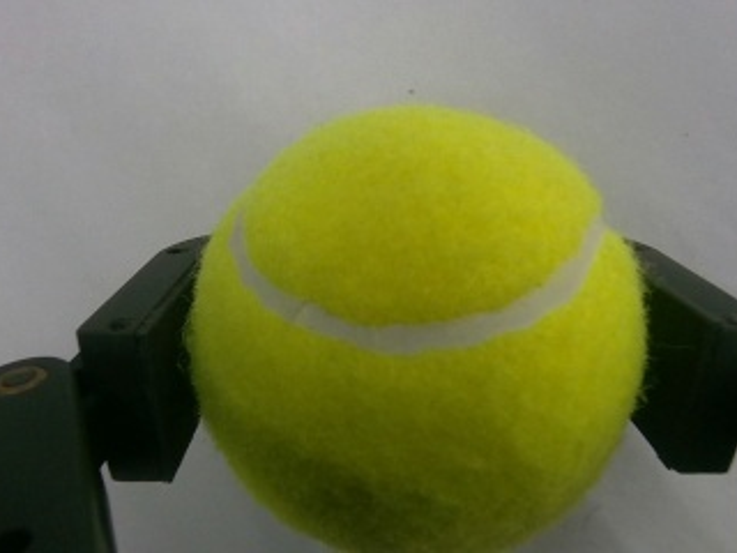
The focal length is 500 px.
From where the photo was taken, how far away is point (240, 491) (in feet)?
0.381

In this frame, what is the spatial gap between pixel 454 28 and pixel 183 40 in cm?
6.3

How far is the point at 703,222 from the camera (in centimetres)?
11.1

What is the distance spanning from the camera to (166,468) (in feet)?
0.251

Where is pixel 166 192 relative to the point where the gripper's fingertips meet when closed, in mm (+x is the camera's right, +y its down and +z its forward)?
(-55, -28, 4)

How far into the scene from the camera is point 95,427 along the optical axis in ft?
0.241

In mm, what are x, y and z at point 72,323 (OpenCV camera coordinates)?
(-71, 11, 118)

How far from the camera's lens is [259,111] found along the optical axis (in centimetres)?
11.5

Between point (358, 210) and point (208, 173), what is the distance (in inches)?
3.07

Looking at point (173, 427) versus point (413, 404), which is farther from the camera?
point (173, 427)

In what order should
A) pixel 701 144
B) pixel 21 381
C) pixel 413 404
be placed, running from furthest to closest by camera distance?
pixel 701 144 > pixel 21 381 > pixel 413 404

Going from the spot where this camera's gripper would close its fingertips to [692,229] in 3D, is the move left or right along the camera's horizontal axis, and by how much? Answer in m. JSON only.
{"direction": "right", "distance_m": 0.064}

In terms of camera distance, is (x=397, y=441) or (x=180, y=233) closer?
(x=397, y=441)

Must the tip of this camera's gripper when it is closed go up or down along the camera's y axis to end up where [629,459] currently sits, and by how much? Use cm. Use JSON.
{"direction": "down", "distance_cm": 3.3}

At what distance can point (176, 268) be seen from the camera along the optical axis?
0.088 metres

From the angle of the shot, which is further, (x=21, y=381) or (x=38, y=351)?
(x=38, y=351)

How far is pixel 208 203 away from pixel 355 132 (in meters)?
0.071

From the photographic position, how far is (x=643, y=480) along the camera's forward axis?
0.367 ft

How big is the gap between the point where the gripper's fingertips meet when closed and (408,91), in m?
0.051

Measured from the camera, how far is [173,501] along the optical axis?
11.7 cm

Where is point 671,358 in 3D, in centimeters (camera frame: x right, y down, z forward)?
(4.8, 1.3, 7.9)

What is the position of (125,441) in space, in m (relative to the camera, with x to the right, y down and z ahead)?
(-0.036, 0.025, 0.074)

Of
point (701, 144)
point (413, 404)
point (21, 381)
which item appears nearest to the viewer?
point (413, 404)

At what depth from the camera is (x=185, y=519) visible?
0.117 meters

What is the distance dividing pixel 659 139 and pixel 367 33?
7.0 centimetres

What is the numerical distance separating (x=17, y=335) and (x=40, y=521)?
0.087 m

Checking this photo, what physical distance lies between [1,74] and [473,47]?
0.366 feet
